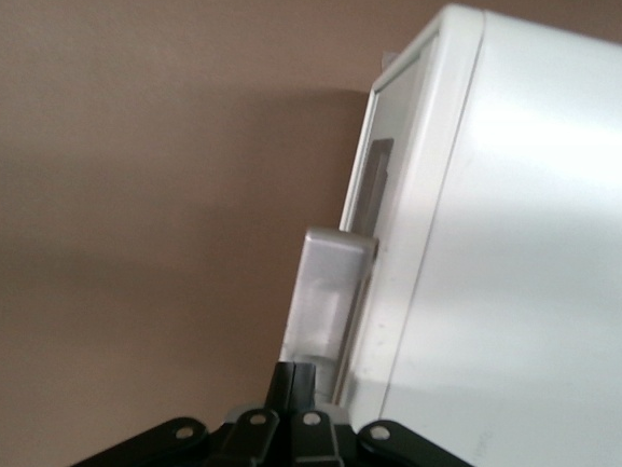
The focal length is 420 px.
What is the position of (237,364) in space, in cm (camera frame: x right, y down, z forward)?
(-6.5, 11.7, 37.3)

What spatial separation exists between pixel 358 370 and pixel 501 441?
0.207 feet

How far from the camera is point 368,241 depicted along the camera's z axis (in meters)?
0.158

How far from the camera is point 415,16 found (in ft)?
1.030

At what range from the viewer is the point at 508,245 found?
0.138 metres

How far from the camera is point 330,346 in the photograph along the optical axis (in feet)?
0.530

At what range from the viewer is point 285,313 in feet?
1.191

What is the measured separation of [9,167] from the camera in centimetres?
33.4

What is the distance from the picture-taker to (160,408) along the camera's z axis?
1.251 ft

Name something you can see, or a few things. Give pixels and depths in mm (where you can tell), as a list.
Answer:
- handle [325, 291]: 158 mm
- door [377, 182]

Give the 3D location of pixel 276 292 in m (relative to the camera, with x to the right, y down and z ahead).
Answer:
(-0.029, 0.051, 0.359)

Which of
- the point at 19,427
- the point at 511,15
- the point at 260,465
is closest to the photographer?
the point at 260,465

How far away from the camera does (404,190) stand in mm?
137

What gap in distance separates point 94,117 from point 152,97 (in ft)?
0.158

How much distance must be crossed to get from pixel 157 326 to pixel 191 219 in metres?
0.100

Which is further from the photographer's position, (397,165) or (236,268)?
(236,268)

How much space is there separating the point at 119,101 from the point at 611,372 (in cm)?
34.9

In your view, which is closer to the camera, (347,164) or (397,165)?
(397,165)
